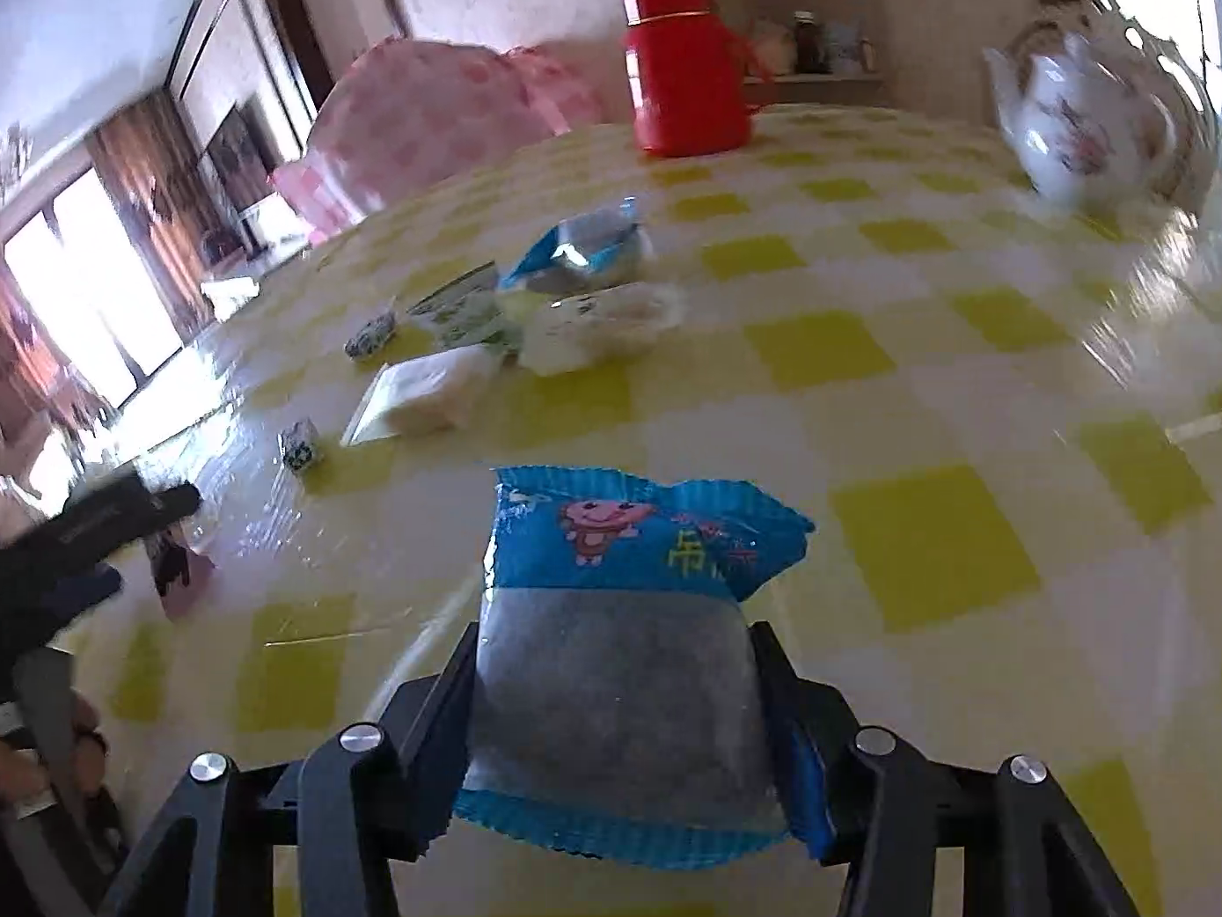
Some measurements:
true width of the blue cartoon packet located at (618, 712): 5.2cm
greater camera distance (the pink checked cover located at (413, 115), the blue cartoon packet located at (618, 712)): the pink checked cover
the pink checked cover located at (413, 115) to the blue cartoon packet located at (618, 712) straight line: 131.1cm
